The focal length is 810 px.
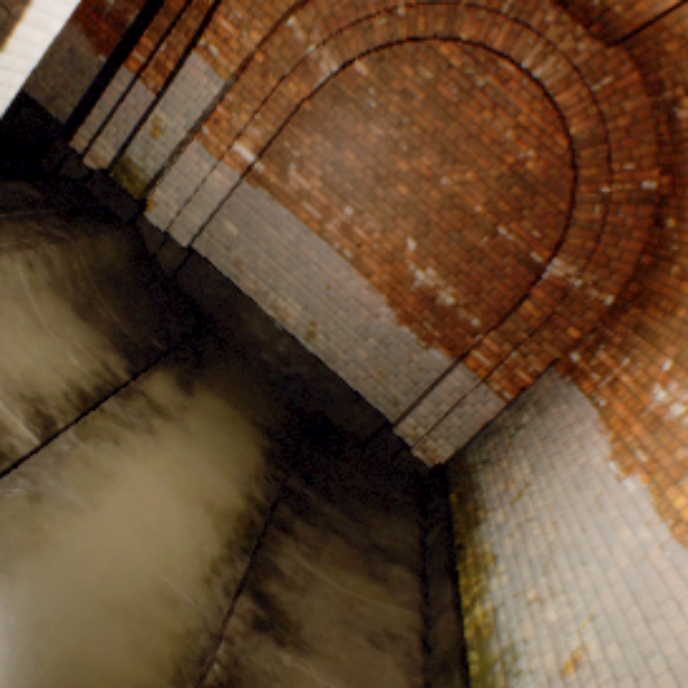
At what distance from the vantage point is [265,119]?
29.4ft

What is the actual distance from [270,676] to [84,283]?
3.94m

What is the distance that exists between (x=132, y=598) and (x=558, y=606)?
2663 millimetres

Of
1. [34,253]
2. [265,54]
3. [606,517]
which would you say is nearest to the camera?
[606,517]

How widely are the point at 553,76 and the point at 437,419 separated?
3.68 metres

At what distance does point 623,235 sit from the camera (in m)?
8.79

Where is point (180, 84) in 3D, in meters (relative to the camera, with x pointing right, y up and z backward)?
(-1.77, 2.73, -8.57)

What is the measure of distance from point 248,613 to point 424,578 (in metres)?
2.21

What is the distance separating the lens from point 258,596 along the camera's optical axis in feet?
17.8

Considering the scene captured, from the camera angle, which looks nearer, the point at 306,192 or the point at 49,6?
the point at 49,6

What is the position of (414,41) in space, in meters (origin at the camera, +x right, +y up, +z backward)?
(0.65, 3.12, -8.97)

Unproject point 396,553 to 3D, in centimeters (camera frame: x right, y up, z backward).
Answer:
(43, -186, -722)

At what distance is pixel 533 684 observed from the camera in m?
4.83

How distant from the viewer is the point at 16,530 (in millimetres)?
4265

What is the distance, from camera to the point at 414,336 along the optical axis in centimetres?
960

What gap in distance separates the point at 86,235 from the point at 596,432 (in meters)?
4.79

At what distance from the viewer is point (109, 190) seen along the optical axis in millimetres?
8747

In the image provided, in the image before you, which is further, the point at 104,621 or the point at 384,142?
the point at 384,142

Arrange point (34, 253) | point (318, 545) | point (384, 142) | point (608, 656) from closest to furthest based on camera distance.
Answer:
point (608, 656) → point (34, 253) → point (318, 545) → point (384, 142)

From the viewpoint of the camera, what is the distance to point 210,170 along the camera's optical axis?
29.4ft

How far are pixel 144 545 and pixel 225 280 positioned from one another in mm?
4890

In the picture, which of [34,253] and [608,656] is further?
[34,253]

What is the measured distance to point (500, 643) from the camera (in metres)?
5.47
